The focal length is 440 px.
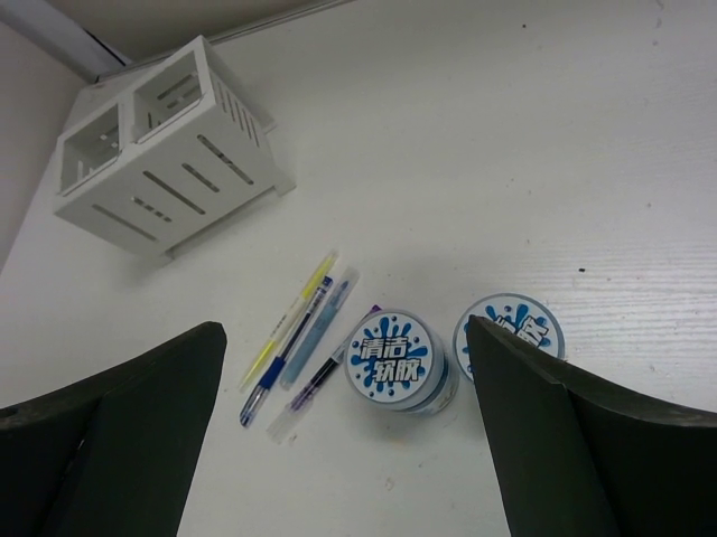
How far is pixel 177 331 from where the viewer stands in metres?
0.46

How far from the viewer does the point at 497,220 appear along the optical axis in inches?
14.34

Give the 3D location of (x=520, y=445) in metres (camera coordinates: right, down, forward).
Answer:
(0.036, 0.040, 0.101)

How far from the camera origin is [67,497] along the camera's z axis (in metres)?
0.07

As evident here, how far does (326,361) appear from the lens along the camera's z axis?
1.237ft

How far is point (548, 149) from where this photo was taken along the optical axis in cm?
36.9

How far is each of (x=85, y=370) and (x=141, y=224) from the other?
193mm

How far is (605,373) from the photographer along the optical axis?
0.29m

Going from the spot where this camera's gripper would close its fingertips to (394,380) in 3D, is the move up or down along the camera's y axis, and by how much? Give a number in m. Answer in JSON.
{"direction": "down", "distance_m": 0.050}

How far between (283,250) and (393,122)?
0.559 ft

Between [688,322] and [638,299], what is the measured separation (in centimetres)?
3.2

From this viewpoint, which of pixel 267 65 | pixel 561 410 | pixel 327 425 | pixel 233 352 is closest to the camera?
pixel 561 410

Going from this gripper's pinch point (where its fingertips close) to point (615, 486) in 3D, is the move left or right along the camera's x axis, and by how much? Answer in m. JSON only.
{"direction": "right", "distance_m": 0.042}

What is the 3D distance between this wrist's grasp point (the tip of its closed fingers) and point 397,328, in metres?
0.15

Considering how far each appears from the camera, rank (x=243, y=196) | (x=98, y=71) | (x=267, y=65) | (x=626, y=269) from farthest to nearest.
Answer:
(x=98, y=71) > (x=267, y=65) > (x=243, y=196) > (x=626, y=269)

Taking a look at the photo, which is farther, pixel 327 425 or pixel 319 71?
pixel 319 71

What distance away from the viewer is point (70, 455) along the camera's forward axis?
0.231 feet

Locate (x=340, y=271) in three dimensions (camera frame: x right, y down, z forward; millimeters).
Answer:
(-19, -1, 409)

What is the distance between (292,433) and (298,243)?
7.04 inches

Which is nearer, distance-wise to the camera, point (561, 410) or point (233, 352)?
point (561, 410)

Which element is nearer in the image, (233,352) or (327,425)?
(327,425)

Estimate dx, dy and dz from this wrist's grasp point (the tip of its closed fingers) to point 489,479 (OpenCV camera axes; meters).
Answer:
(0.092, 0.122, 0.149)

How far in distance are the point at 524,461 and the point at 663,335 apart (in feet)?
0.81

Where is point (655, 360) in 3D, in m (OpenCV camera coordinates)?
(0.191, 0.058, 0.284)

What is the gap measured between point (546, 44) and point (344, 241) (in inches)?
10.34

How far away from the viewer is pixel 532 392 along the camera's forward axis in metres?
0.09

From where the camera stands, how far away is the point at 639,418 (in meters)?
0.06
